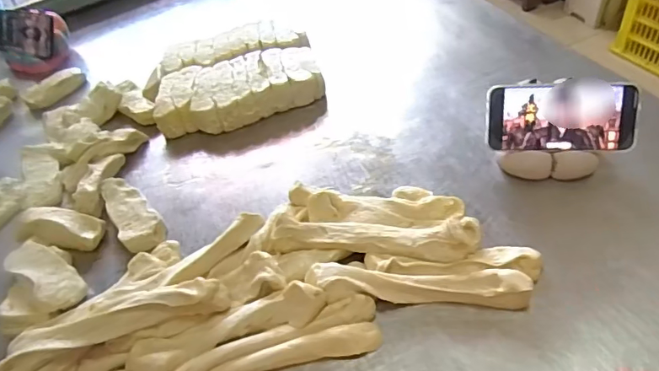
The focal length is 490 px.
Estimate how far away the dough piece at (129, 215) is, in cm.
56.5
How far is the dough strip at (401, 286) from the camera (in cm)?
45.4
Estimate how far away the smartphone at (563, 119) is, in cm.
53.5
